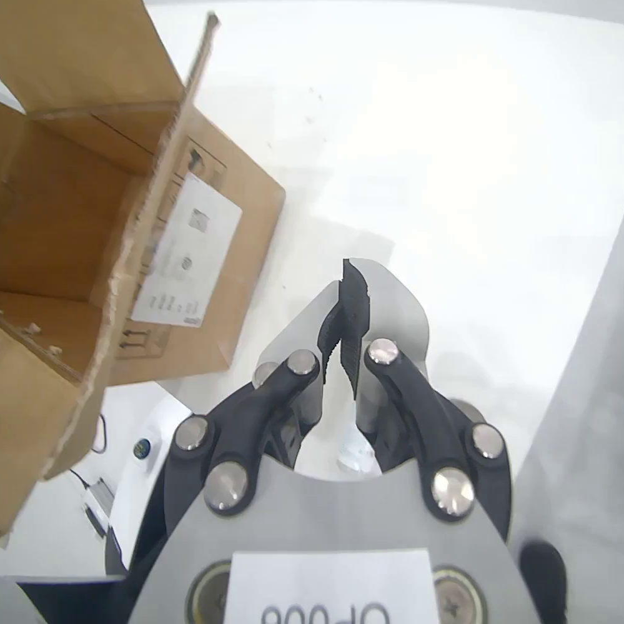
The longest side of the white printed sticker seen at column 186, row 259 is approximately 12.8 cm.
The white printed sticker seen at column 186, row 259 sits 26.3 cm from the camera.
